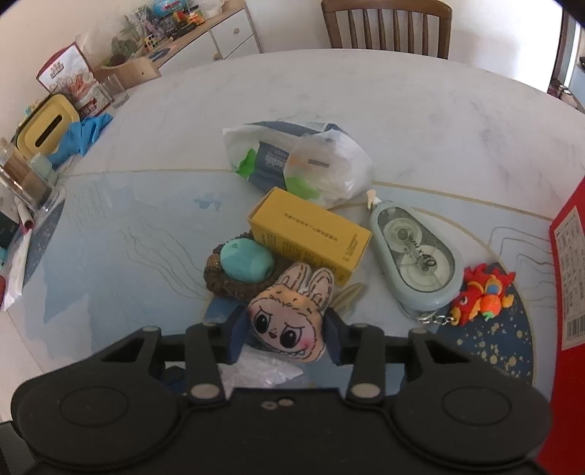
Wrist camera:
the yellow box width: 3.8 cm
depth at the yellow box: 16.1 cm
closer to camera (the bag vs the correction tape dispenser): The bag
the yellow box span: 7.4 cm
depth to the plush rabbit-face toy: 12.9 cm
